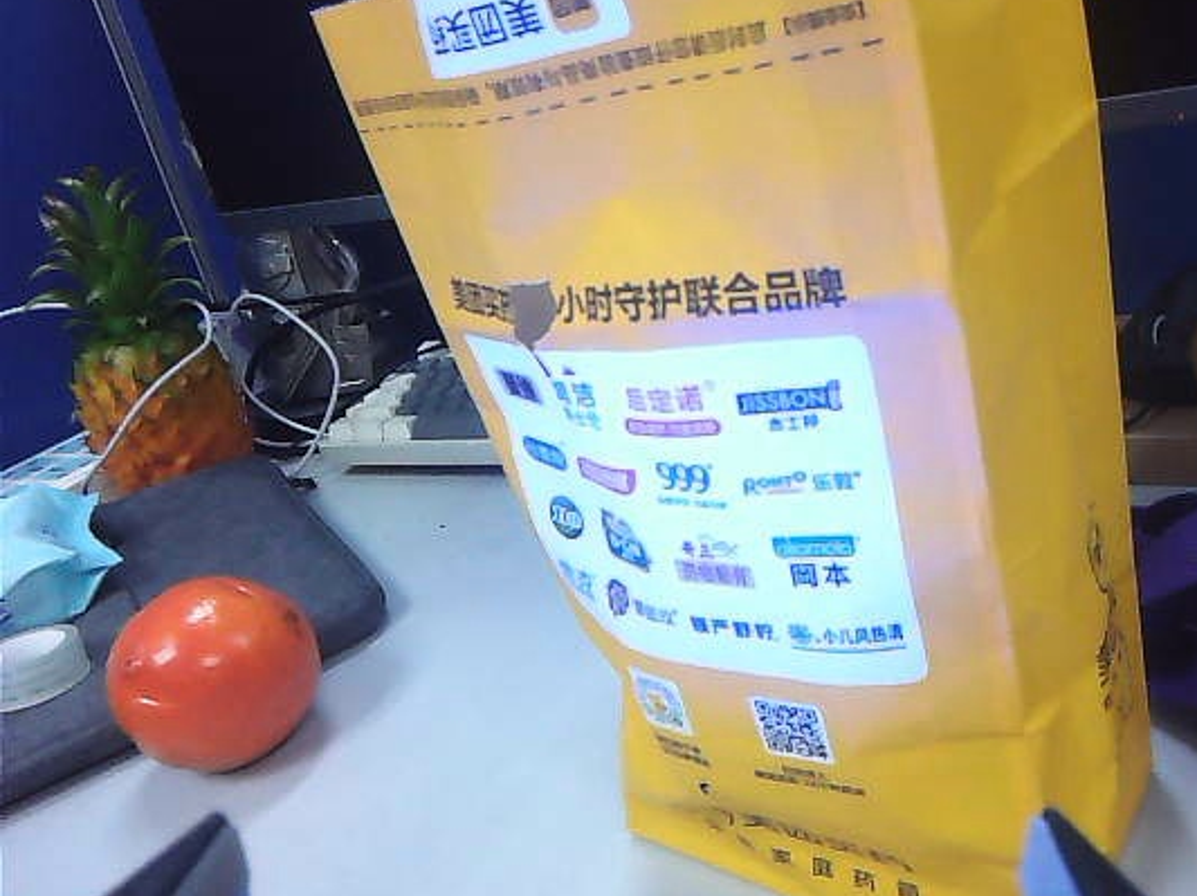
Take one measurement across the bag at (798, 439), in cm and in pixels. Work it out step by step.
Real span ≈ 16.2 cm
Edge pixels: (510, 479), (1117, 395)
Apparent span = √((1117 − 510)² + (479 − 395)²) = 613 px
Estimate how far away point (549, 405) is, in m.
0.25
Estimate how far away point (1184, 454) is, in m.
0.50
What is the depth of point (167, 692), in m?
0.40
